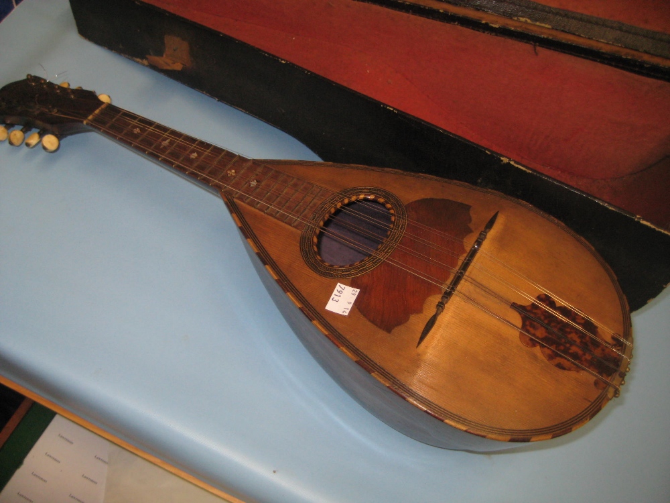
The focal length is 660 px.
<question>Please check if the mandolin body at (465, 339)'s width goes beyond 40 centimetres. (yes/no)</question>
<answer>no</answer>
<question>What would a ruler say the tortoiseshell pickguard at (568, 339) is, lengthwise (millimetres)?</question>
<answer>78 millimetres</answer>
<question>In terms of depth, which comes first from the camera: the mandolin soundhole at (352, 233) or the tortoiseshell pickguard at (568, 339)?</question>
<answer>the tortoiseshell pickguard</answer>
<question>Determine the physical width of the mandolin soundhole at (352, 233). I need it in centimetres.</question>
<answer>6.1 centimetres</answer>
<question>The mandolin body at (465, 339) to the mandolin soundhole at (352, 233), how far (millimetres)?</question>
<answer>125 millimetres</answer>
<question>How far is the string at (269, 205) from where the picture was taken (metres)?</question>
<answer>0.480 metres</answer>
